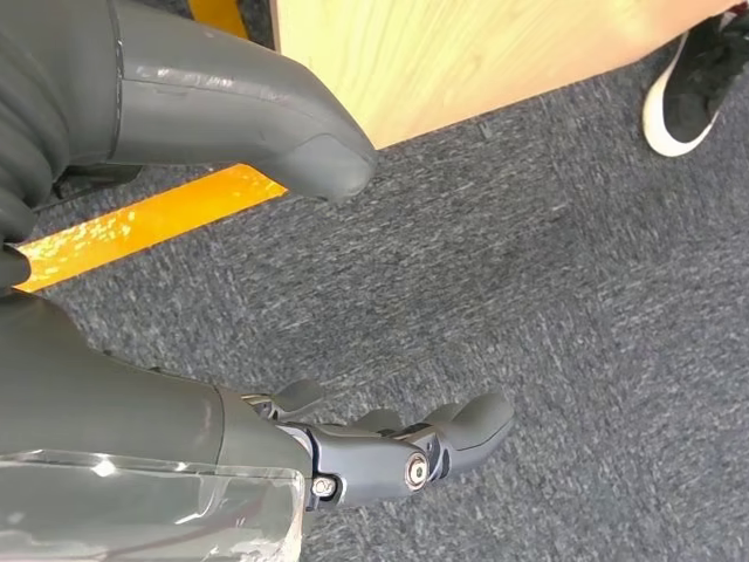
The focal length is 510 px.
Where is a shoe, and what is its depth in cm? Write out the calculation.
Location: (723, 41)
Edges: (674, 58), (726, 93)
Apparent span = √((726 - 674)² + (93 - 58)²) = 63 px
Real span ≈ 9.2 cm
Distance = focal length · real span / apparent span = 510 · 9.2 / 63 = 74.5 cm
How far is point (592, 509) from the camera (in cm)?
81.7
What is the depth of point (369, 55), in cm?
36.5
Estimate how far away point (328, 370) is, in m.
0.753
